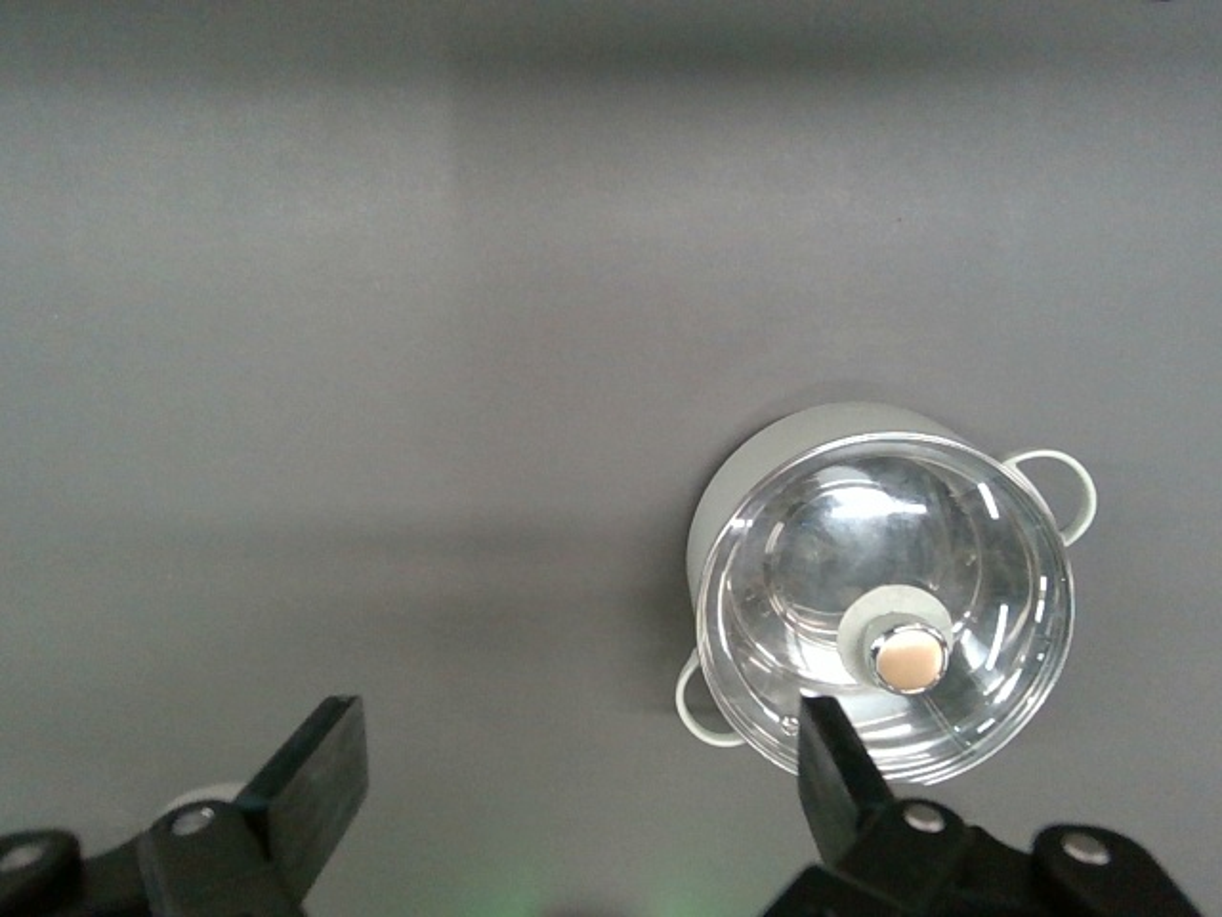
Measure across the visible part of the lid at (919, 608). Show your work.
Actual span ≈ 24.1 cm
Edges: (697, 608), (1072, 608)
Span in the image = 1072 − 697 = 375 px
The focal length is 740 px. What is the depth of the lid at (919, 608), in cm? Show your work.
Distance from the camera = focal length × actual span ÷ span in the image = 740 × 24.1 ÷ 375 = 47.6 cm
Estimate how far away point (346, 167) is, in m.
0.568
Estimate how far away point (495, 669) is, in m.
0.645
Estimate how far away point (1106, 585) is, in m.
0.598
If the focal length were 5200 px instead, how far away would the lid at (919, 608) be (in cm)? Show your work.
Distance from the camera = focal length × actual span ÷ span in the image = 5200 × 24.1 ÷ 375 = 334.2 cm
